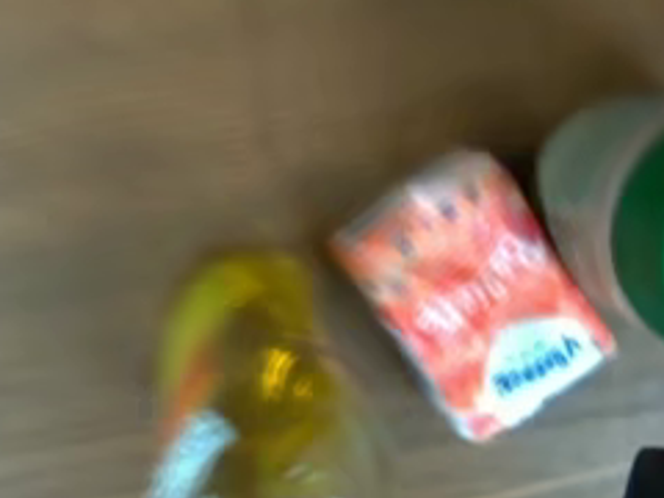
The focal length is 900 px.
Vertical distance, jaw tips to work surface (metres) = 0.187
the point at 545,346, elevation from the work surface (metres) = 0.026
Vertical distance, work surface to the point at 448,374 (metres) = 0.025
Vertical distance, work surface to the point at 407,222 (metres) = 0.024
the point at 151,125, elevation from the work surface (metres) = 0.000
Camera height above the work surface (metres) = 0.278
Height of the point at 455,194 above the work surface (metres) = 0.025
